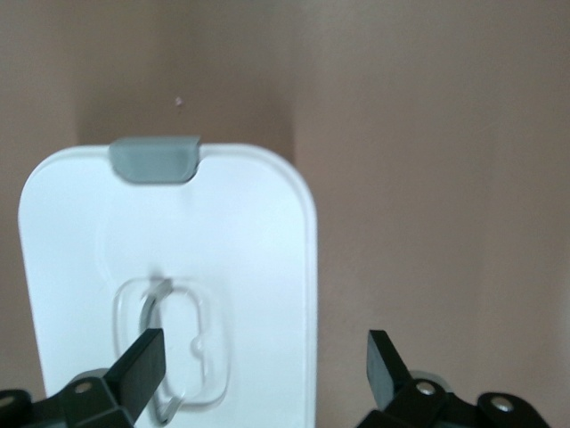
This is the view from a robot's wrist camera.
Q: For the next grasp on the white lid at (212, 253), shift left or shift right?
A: left
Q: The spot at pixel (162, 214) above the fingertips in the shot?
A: Yes.
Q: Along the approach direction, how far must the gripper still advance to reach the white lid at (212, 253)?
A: 10.7 centimetres along the approach axis.
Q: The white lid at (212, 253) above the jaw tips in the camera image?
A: Yes.
